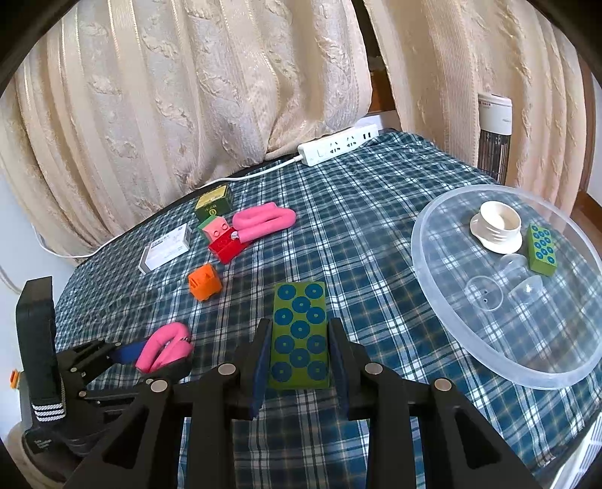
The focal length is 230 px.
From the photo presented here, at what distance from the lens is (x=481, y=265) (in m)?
0.168

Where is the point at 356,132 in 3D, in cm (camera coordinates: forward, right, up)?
(41.9, 11.3, 27.6)

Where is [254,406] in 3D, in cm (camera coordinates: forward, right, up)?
(6.4, -1.6, -4.6)

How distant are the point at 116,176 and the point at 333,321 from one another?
0.657 m

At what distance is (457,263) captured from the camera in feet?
0.592

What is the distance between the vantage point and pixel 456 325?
112 mm

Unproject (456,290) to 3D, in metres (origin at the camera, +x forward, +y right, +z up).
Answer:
(0.163, 0.129, -0.022)

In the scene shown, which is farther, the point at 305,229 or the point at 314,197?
the point at 314,197

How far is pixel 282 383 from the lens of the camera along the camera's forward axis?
101 millimetres

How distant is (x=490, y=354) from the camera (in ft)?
0.298

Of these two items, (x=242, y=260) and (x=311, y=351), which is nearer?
(x=311, y=351)

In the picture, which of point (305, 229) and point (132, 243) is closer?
point (305, 229)

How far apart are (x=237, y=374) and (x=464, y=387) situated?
0.456 feet

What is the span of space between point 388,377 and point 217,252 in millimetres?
240

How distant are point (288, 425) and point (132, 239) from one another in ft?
1.966

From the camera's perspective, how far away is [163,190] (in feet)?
1.701

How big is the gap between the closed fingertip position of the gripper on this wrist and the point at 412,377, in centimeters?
8.3

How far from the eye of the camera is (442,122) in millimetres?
403

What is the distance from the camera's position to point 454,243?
0.197 metres

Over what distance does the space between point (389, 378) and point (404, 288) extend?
4.94 inches

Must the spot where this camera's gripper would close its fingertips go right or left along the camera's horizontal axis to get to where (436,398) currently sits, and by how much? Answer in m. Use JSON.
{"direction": "right", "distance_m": 0.042}

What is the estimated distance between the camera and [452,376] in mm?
117

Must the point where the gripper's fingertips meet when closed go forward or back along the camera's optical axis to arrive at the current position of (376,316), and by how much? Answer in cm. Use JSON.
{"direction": "forward", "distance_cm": 4.4}

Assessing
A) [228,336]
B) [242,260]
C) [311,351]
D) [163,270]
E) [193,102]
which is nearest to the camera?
[311,351]

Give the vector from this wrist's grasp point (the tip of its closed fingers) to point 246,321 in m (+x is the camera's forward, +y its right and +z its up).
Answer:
(0.078, -0.053, -0.016)

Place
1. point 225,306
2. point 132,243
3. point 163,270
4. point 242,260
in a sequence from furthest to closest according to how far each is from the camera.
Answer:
point 132,243, point 163,270, point 242,260, point 225,306

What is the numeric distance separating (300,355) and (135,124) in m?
0.620
